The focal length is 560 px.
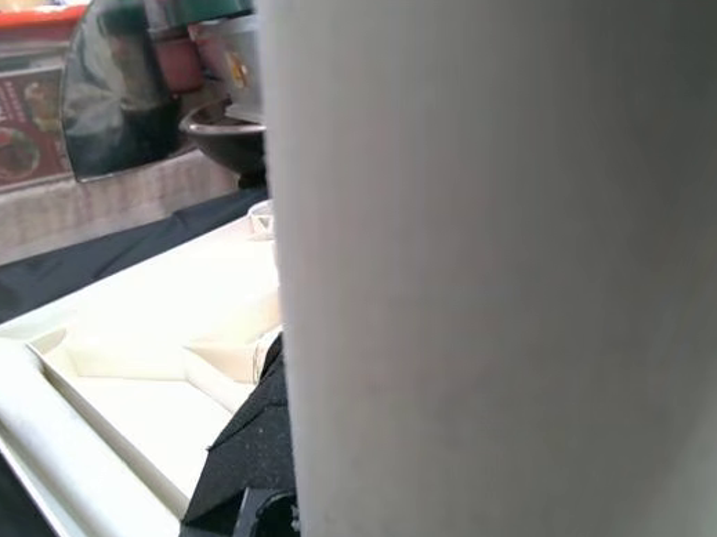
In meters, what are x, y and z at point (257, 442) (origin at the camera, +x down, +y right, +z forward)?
(0.023, -0.013, 0.074)

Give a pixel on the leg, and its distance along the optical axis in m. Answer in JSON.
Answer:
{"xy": [525, 268], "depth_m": 0.046}

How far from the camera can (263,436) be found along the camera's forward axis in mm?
74

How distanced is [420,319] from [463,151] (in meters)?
0.015

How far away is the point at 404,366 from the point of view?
5.2cm

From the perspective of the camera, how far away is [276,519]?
0.067 m

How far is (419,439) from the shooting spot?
54 millimetres

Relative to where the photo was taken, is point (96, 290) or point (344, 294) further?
point (96, 290)

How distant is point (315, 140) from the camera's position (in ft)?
0.157

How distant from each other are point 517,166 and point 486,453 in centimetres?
2.7

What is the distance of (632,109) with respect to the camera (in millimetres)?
43

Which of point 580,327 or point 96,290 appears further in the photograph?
point 96,290

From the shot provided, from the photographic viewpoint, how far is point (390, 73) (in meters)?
0.045

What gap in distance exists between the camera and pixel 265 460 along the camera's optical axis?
71 mm

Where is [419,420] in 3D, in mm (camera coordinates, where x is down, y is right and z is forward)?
(14, 6, 53)

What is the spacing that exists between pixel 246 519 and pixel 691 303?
5.3cm
